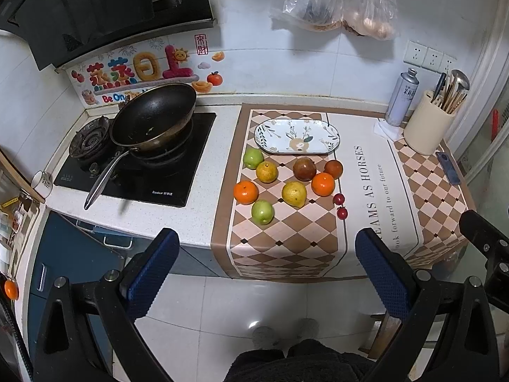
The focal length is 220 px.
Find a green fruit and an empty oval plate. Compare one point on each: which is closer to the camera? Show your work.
Green fruit: at (262, 211), depth ≈ 49.9 cm
Empty oval plate: at (296, 136), depth ≈ 70.9 cm
Compare the depths: 49.9 < 70.9
Closer: green fruit
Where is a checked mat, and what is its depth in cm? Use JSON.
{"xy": [282, 237], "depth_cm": 50.1}
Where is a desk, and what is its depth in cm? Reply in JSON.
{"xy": [202, 233], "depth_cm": 50.9}
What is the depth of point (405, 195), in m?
0.56
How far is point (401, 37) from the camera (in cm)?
54.2
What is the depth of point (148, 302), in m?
0.07
